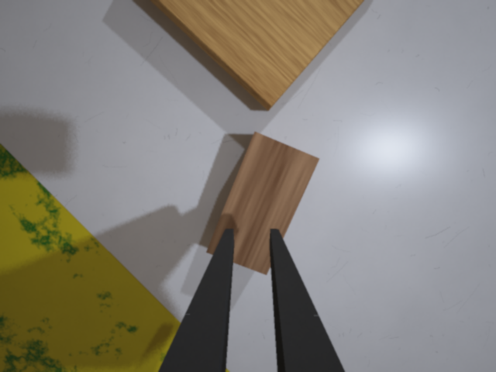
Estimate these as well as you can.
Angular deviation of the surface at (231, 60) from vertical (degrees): 89
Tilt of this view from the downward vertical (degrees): 9
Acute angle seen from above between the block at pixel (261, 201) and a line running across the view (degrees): 68
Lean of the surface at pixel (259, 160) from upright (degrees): 90
